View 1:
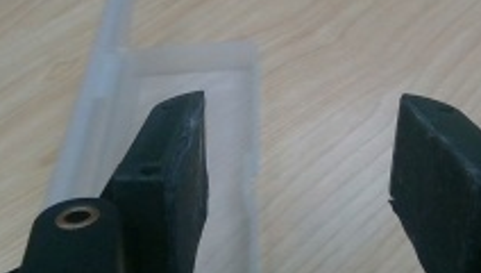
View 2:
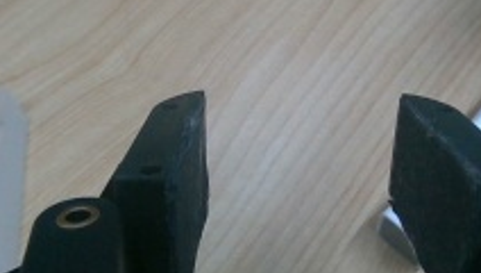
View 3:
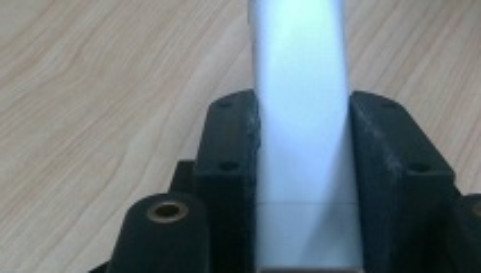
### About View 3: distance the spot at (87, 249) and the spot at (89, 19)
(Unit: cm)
10.5 cm

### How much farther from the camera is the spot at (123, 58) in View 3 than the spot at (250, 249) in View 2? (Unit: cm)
2.8 cm

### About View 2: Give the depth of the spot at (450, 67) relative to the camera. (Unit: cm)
21.4 cm

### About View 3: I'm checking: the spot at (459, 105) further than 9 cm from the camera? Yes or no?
yes

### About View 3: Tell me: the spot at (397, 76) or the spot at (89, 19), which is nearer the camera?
the spot at (397, 76)

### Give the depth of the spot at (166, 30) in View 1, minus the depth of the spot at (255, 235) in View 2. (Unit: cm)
12.7 cm

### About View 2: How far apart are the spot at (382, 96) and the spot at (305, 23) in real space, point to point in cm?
5.5 cm

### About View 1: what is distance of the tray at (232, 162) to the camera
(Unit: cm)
24.2 cm

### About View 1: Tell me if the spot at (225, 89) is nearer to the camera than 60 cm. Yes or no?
yes

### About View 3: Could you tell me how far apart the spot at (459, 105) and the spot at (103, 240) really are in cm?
13.3 cm

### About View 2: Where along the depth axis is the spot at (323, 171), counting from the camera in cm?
19.2 cm

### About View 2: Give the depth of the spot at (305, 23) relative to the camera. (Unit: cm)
23.7 cm

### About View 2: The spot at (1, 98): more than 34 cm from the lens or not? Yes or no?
no

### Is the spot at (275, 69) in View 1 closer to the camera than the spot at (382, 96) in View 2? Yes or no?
no

